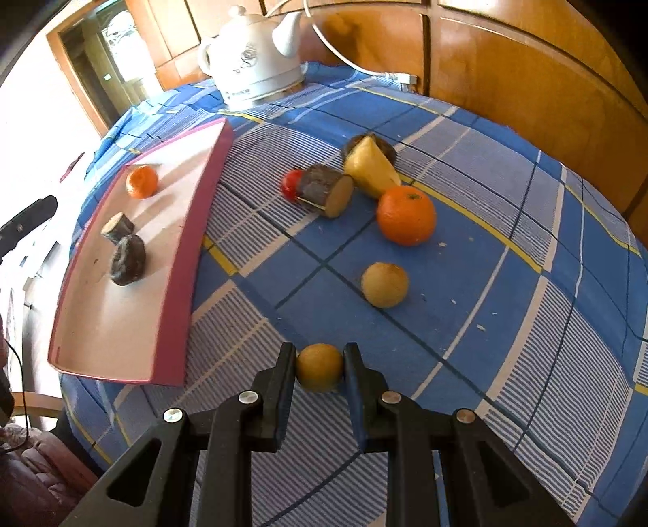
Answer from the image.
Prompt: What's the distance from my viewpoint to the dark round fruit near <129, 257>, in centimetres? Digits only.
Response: 16

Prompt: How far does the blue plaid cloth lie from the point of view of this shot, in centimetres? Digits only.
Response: 12

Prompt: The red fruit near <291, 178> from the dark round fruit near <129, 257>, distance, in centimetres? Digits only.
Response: 14

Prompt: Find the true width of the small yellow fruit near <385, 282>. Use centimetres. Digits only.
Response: 3

